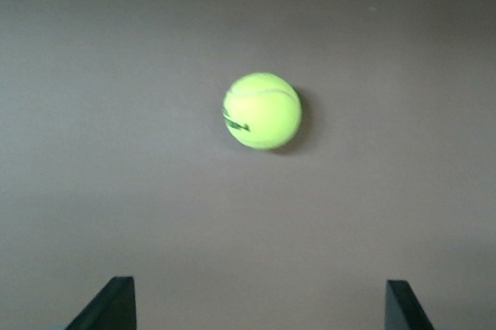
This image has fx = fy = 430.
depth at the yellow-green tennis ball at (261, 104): 35.5 cm
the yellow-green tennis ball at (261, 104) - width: 6.6 cm
